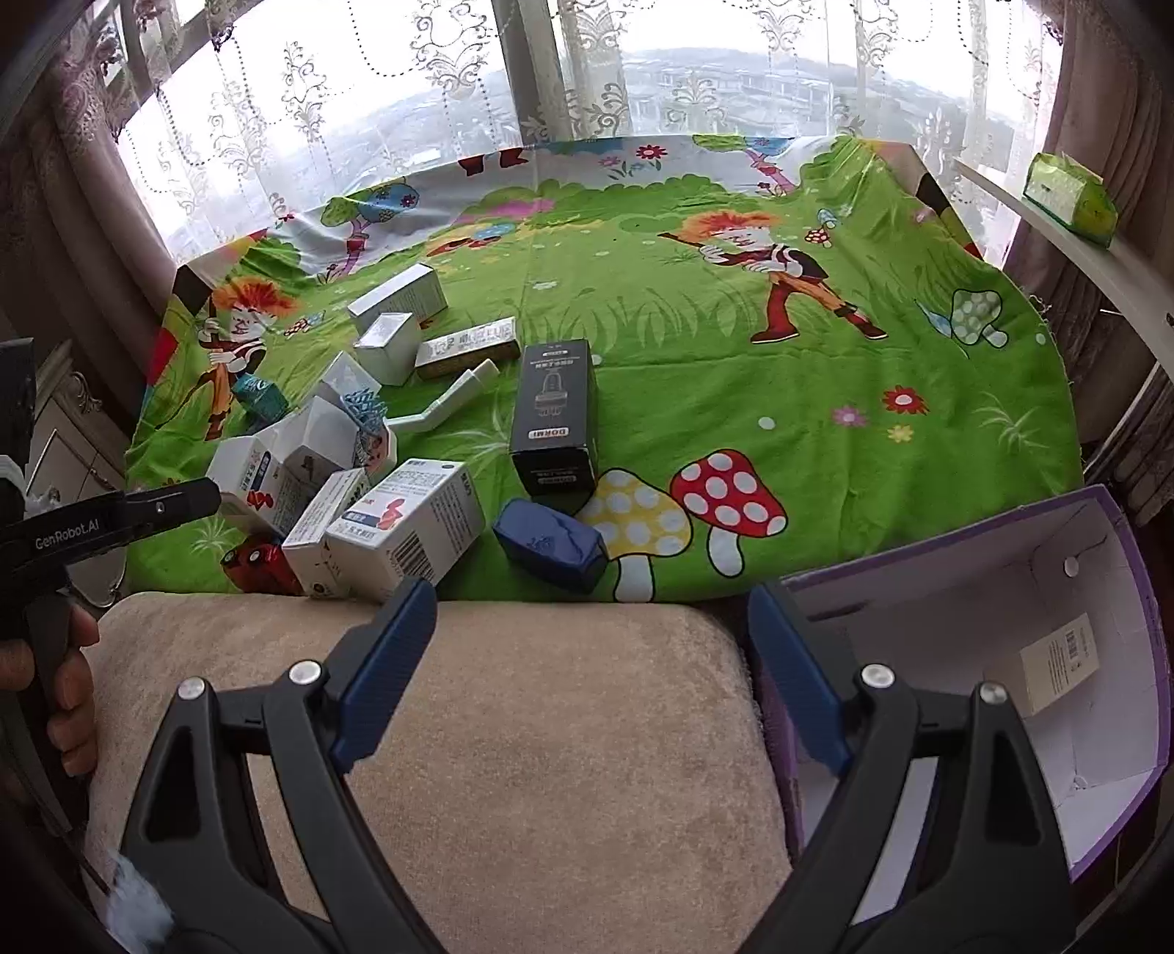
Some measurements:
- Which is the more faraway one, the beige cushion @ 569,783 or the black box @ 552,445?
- the black box
